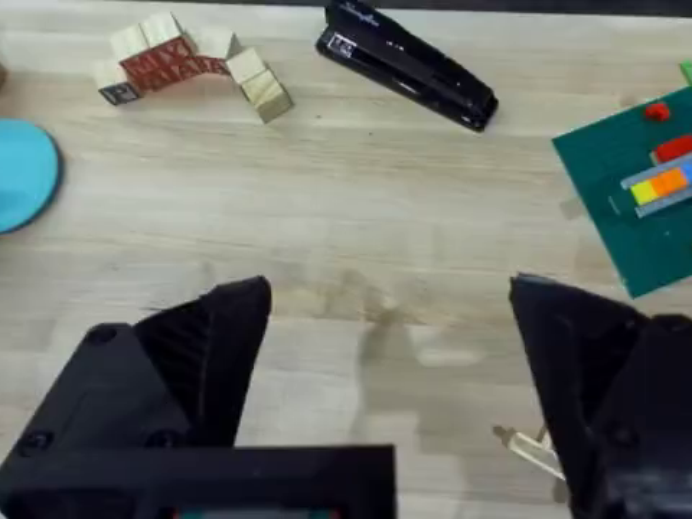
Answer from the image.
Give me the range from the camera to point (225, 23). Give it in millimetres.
542 millimeters

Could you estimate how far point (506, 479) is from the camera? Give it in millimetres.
416 millimeters

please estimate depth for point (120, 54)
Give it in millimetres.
476 millimeters

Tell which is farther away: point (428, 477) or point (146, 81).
Point (146, 81)

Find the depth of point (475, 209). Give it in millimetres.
468 millimeters

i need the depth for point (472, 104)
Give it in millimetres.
459 millimeters

